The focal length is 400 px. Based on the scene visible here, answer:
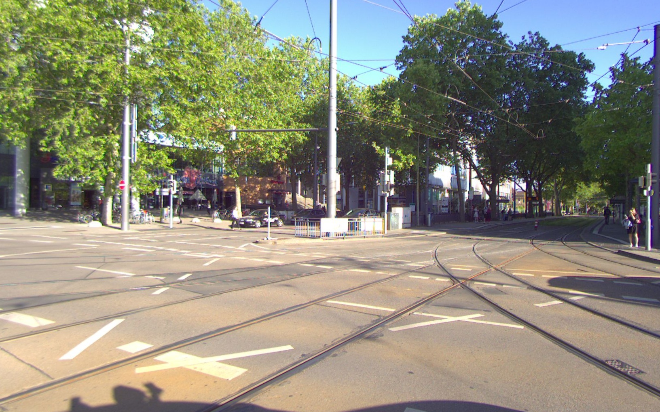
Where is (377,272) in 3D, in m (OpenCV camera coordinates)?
(1.16, 1.57, 9.83)

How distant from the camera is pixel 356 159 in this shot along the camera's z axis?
54008 millimetres

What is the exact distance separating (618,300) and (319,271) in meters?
6.08

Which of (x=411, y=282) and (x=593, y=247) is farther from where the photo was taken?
(x=593, y=247)

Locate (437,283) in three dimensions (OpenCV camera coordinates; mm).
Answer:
(2296, 1595, 8500)

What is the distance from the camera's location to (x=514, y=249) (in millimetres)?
15850

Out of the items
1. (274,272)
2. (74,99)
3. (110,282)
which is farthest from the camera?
(74,99)

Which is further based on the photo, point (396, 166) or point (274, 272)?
point (396, 166)

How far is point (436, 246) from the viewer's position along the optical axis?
1711 cm

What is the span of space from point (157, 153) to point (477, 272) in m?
25.2

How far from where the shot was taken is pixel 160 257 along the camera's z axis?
12.4m

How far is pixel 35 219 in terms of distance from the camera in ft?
123

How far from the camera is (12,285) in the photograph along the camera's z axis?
26.1 feet

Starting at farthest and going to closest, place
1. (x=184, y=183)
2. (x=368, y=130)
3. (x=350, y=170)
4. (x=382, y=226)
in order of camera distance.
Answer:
1. (x=184, y=183)
2. (x=350, y=170)
3. (x=368, y=130)
4. (x=382, y=226)

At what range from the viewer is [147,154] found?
3169cm

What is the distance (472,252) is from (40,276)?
13080 mm

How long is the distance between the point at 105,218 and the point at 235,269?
2272 centimetres

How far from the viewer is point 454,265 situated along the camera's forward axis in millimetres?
11075

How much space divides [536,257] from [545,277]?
4.19 m

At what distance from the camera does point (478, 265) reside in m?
11.3

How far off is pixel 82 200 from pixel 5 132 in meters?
31.5

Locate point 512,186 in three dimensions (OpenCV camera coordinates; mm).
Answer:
(29380, -3076, 63929)

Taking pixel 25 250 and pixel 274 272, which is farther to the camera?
pixel 25 250
